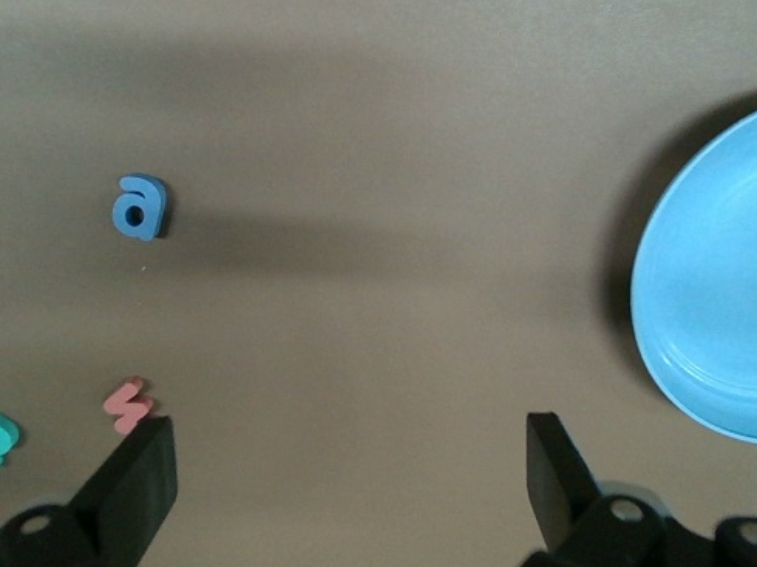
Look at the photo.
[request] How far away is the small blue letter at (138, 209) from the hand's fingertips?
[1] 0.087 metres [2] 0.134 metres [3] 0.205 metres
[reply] [3]
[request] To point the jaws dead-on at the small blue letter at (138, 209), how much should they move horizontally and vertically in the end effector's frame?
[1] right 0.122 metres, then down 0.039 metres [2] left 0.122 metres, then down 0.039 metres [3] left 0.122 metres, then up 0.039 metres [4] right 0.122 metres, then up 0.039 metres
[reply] [3]
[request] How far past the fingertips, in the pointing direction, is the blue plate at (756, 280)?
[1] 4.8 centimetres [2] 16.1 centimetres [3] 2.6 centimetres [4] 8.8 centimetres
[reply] [2]
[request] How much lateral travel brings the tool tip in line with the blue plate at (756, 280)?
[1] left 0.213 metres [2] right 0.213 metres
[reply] [2]
